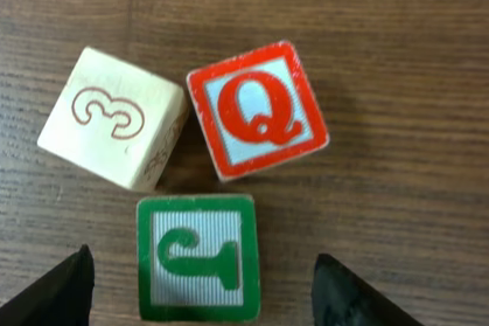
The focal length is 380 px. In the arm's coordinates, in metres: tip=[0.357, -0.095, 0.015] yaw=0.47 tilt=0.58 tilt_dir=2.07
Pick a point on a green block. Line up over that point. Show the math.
Green block: pixel (197, 241)
Going straight down, the gripper lands at: (202, 272)
Offset right in the picture ≈ -0.001 m
Offset up in the picture ≈ 0.009 m
Picture right, in the arm's axes = (cos(yaw), sin(yaw)) = (cos(0.47), sin(0.47)) = (0.892, 0.453)
Picture up, in the arm's axes = (-sin(yaw), cos(yaw)) = (-0.453, 0.892)
Move = offset right × picture right + offset up × picture up = -0.001 × (0.892, 0.453) + 0.009 × (-0.453, 0.892) = (-0.005, 0.008) m
New position = tip + move = (0.357, -0.095) + (-0.005, 0.008) = (0.352, -0.087) m
Distance to move = √((-0.005)² + 0.008²) = 0.009 m
Already lined up (within 0.02 m)? 0.009 < 0.02, so yes
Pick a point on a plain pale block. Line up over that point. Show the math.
Plain pale block: pixel (119, 115)
Going straight down, the gripper lands at: (202, 272)
Offset right in the picture ≈ -0.022 m
Offset up in the picture ≈ 0.040 m
Picture right, in the arm's axes = (cos(yaw), sin(yaw)) = (cos(0.47), sin(0.47)) = (0.892, 0.453)
Picture up, in the arm's axes = (-sin(yaw), cos(yaw)) = (-0.453, 0.892)
Move = offset right × picture right + offset up × picture up = -0.022 × (0.892, 0.453) + 0.040 × (-0.453, 0.892) = (-0.038, 0.026) m
New position = tip + move = (0.357, -0.095) + (-0.038, 0.026) = (0.319, -0.069) m
Distance to move = √((-0.038)² + 0.026²) = 0.046 m
Already lined up (within 0.02 m)? 0.046 ≥ 0.02, so no
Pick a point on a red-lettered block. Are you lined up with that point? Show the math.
Red-lettered block: pixel (251, 92)
Going straight down, the gripper lands at: (202, 272)
Offset right in the picture ≈ 0.012 m
Offset up in the picture ≈ 0.046 m
Picture right, in the arm's axes = (cos(yaw), sin(yaw)) = (cos(0.47), sin(0.47)) = (0.892, 0.453)
Picture up, in the arm's axes = (-sin(yaw), cos(yaw)) = (-0.453, 0.892)
Move = offset right × picture right + offset up × picture up = 0.012 × (0.892, 0.453) + 0.046 × (-0.453, 0.892) = (-0.010, 0.046) m
New position = tip + move = (0.357, -0.095) + (-0.010, 0.046) = (0.347, -0.049) m
Distance to move = √((-0.010)² + 0.046²) = 0.047 m
Lined up (within 0.02 m)? 0.047 ≥ 0.02, so no
